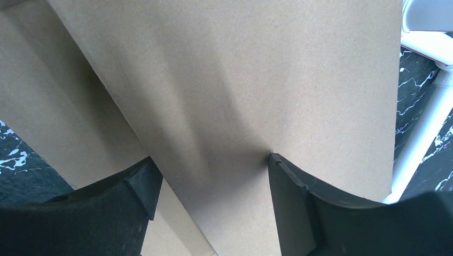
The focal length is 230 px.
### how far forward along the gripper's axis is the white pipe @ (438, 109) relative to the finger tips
4.7 inches

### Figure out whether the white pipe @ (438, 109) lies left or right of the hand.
right

